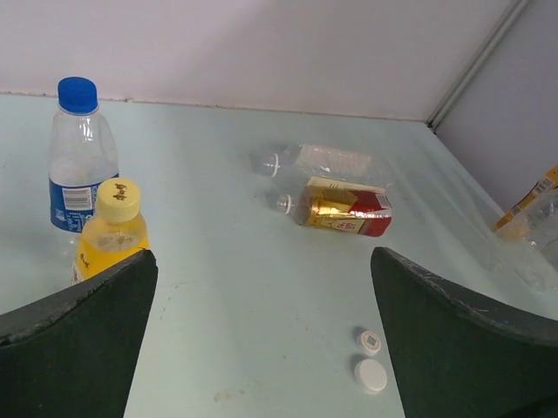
Someone behind the camera is looking at the small white cap near (370,372). Which way should they turn their head to see the bottle near (82,165), right or left?
Answer: Left
Would a line sliding down from the top of the photo reach the bottle near (82,165) before the small white cap near (370,372)?
Answer: Yes
If a push sent the bottle near (82,165) sliding away from the small white cap near (370,372), which direction would it head from the camera's viewpoint, right or left?
Answer: Left
Looking from the bottom of the picture upward, is the bottle near (82,165) seen later than the small white cap near (370,372)?
Answer: Yes
